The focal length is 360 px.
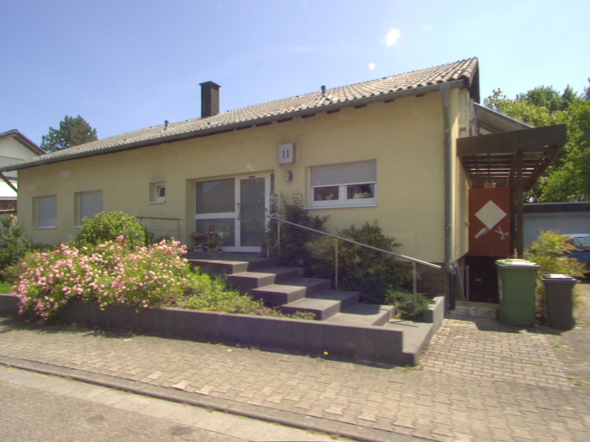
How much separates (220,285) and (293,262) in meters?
2.04

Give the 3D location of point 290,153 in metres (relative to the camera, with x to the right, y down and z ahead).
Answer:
(-0.11, -1.51, 8.52)

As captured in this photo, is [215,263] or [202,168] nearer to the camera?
[215,263]

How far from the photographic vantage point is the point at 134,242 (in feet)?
25.4

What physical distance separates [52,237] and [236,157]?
8.81 metres

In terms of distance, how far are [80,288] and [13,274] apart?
4.62 meters

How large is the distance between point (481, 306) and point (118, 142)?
1459cm

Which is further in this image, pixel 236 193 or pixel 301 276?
pixel 236 193

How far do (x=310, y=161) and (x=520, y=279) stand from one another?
472 centimetres

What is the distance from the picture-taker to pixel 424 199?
7.27m

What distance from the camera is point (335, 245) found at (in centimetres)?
719

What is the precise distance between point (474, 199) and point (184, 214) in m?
9.71

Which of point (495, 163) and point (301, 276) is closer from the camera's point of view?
point (301, 276)

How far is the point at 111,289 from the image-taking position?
5977 millimetres

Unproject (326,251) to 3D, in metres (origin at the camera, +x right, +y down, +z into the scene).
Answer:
(0.64, 0.60, 7.35)

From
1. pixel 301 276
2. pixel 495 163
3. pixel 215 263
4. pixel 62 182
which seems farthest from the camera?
pixel 62 182

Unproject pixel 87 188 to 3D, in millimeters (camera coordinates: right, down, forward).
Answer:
(-7212, -1105, 12510)

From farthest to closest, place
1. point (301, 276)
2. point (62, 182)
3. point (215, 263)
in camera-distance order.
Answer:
point (62, 182)
point (301, 276)
point (215, 263)

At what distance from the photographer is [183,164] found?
10429 millimetres

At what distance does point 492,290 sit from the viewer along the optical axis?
13800 millimetres

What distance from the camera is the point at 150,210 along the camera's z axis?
10973mm

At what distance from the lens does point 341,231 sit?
8.05 m

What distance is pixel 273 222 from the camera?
9.30m
